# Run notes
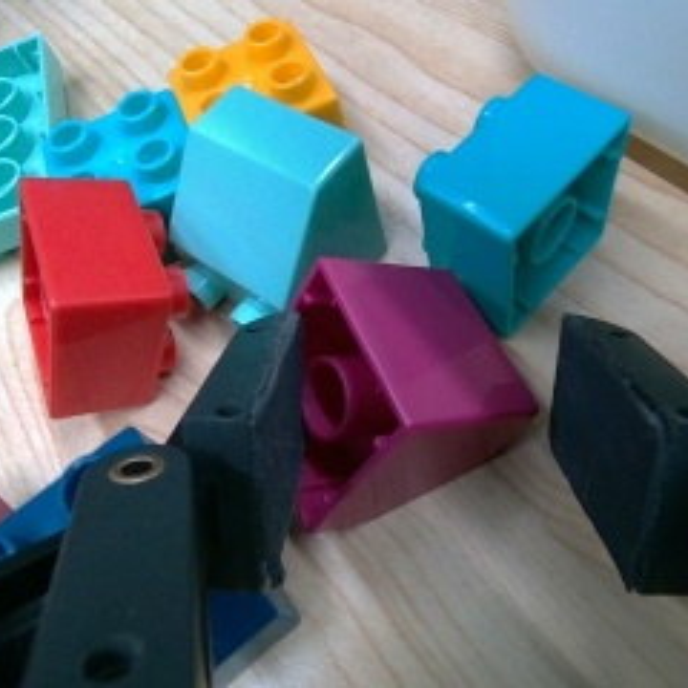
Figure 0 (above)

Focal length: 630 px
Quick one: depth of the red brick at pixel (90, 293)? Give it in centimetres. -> 9.7
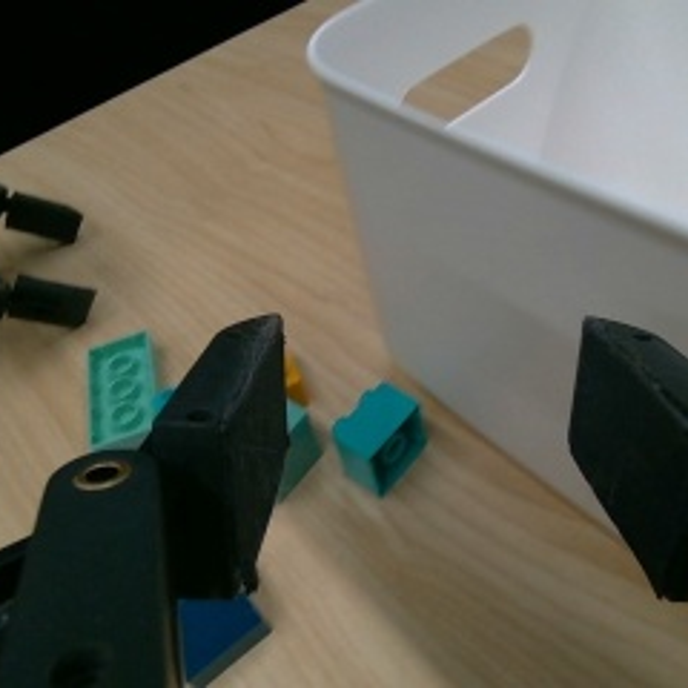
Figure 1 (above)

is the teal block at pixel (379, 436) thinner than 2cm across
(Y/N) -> N.
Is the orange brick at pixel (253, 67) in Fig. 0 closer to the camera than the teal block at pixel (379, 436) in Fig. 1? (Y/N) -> Y.
